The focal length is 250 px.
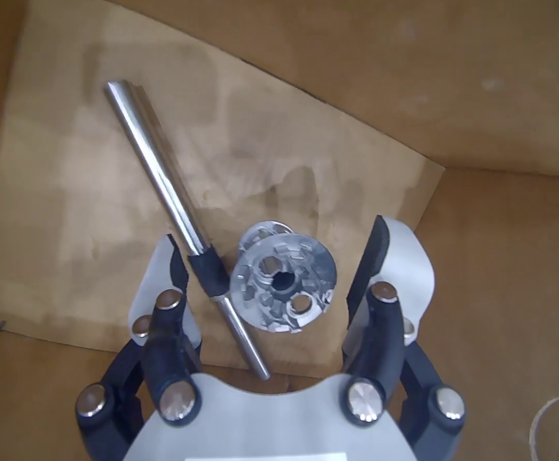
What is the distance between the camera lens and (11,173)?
14.0 cm

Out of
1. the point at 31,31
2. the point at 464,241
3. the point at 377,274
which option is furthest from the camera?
the point at 464,241

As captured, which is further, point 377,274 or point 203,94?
point 203,94

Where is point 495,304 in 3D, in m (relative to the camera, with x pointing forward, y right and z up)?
(0.153, 0.133, -0.047)

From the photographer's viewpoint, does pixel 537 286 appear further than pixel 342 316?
No

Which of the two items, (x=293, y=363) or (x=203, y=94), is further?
(x=293, y=363)

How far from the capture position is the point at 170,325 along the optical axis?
0.268ft

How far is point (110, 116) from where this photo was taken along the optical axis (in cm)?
14.0

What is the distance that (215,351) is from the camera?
209 mm

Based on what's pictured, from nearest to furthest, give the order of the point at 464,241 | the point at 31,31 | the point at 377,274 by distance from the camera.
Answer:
the point at 377,274
the point at 31,31
the point at 464,241

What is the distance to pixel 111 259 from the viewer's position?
167 mm

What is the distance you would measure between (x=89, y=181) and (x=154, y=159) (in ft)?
0.155

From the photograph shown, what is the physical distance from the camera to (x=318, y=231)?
0.195m

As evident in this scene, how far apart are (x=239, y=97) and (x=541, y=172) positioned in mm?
186

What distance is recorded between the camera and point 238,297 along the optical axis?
0.129m

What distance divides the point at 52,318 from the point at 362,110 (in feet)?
0.815

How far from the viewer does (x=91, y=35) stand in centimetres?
12.5

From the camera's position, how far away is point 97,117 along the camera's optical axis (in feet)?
0.456

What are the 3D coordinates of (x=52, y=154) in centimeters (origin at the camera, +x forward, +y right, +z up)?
(14.0, -13.3, 4.3)

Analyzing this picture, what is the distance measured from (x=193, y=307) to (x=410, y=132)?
7.74 inches

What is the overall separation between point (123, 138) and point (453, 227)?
0.770 ft

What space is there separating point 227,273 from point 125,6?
172 mm

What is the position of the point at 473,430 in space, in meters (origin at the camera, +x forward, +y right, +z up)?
(0.144, 0.114, -0.119)
